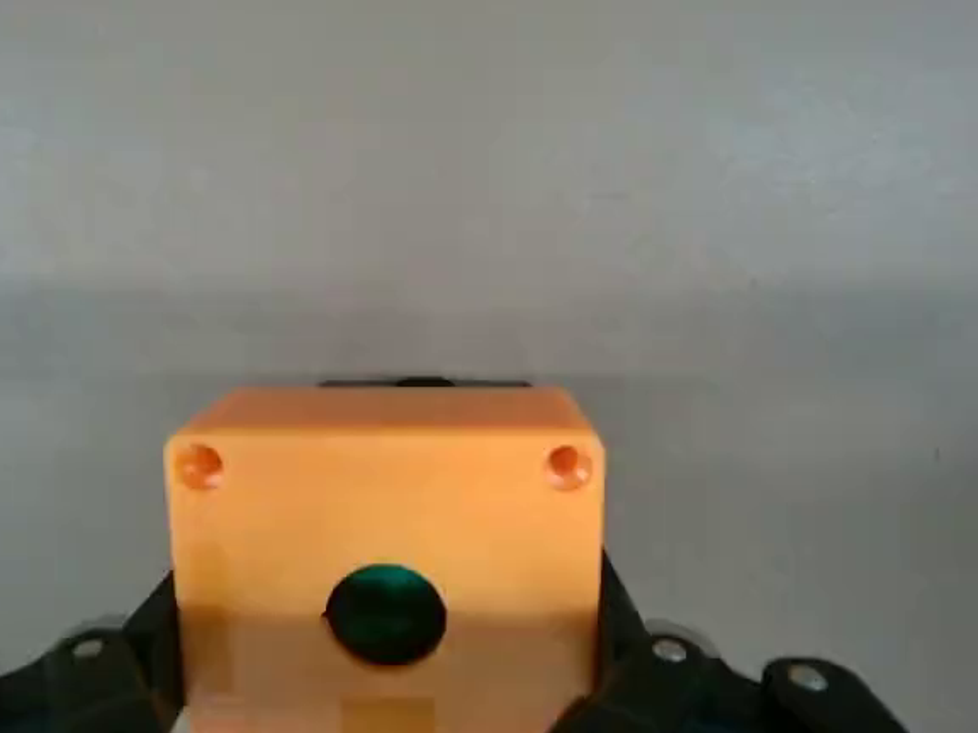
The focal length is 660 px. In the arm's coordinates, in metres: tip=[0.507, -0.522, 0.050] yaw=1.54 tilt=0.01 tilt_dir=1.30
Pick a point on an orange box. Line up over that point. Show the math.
Orange box: at (471, 487)
Going straight down, the gripper lands at: (402, 562)
Error right in the image: about 0.014 m
Error up in the image: about 0.031 m
Image right, in the arm's axes = (cos(yaw), sin(yaw)) = (cos(1.54), sin(1.54)) = (0.031, 1.000)
Image up, in the arm's axes = (-sin(yaw), cos(yaw)) = (-1.000, 0.031)
Move = error right * image right + error up * image up = 0.014 * (0.031, 1.000) + 0.031 * (-1.000, 0.031) = (-0.031, 0.015) m
New position = tip + move = (0.507, -0.522) + (-0.031, 0.015) = (0.476, -0.507) m
Distance to move = sqrt((-0.031)^2 + 0.015^2) = 0.034 m
Lined up before moving (within 0.02 m)? 0.034 >= 0.02, so no
